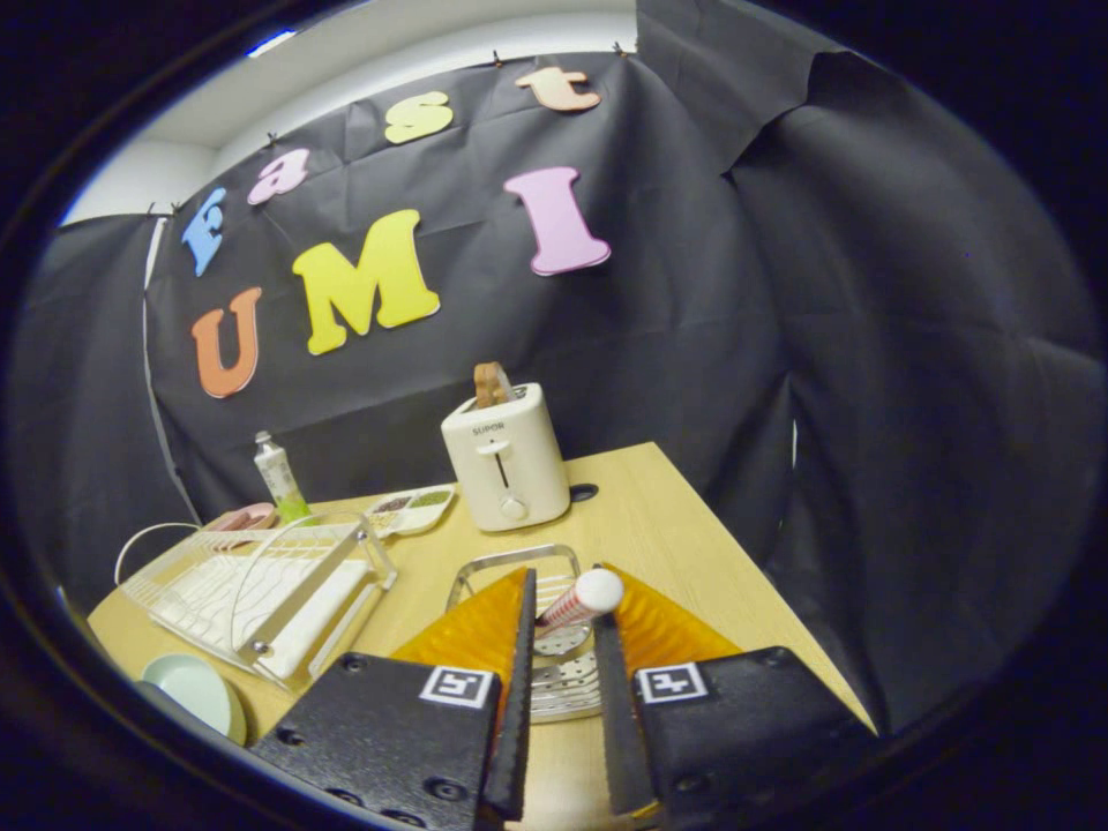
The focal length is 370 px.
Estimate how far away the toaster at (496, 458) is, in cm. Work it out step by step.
Actual size ≈ 12.3 cm
Endpoints: (455, 472), (556, 440)
Size in the image = √((556 − 455)² + (472 − 440)²) = 106 px
Depth = focal length × actual size / size in the image = 370 × 12.3 / 106 = 42.9 cm
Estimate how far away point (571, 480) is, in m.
0.562
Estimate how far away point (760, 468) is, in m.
0.761
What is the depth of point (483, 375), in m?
0.482
